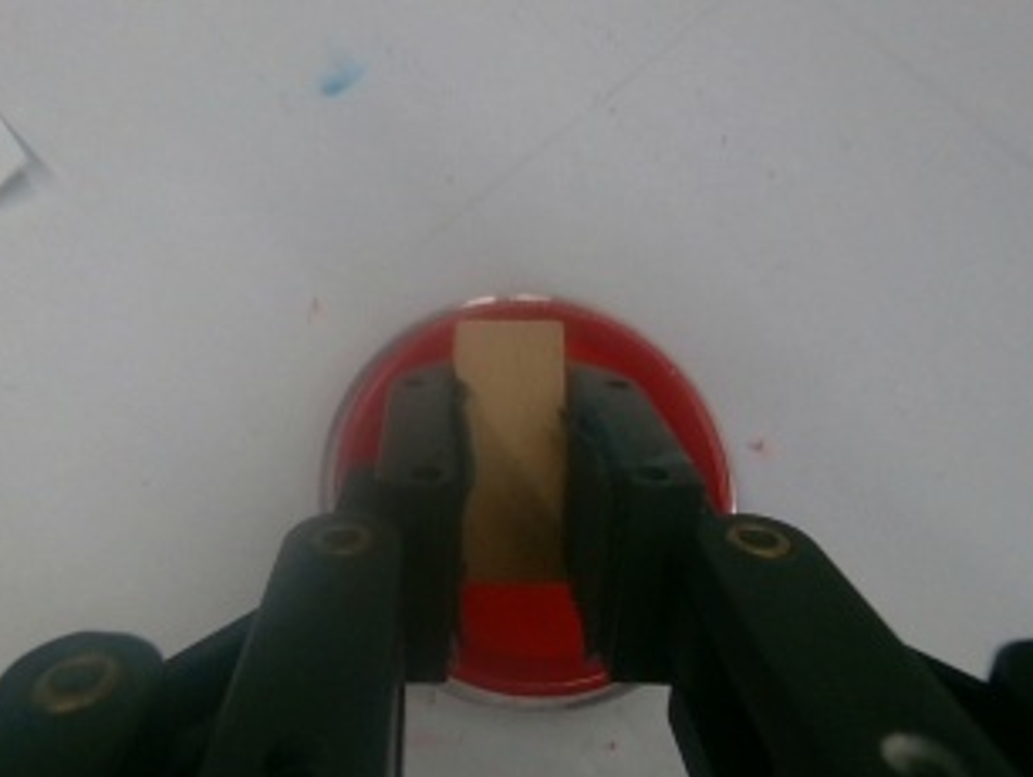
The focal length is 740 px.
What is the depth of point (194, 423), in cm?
15.2
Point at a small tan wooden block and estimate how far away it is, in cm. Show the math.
Location: (511, 373)
Edge pixels: (509, 322), (509, 579)
Size in pixels = 579 - 322 = 257 px
Actual size ≈ 3.5 cm
Depth = focal length * actual size / size in pixels = 740 * 3.5 / 257 = 10.1 cm
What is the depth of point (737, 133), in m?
0.184
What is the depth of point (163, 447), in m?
0.150
